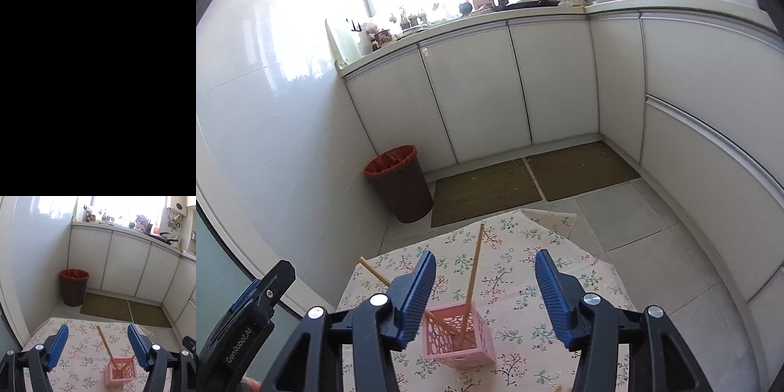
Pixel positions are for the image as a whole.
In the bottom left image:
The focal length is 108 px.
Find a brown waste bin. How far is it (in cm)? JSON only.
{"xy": [74, 288], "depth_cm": 90.2}
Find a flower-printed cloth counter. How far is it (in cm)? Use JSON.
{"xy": [79, 342], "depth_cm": 41.1}
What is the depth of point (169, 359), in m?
0.06
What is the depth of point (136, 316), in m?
1.05
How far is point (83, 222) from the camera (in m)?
0.81
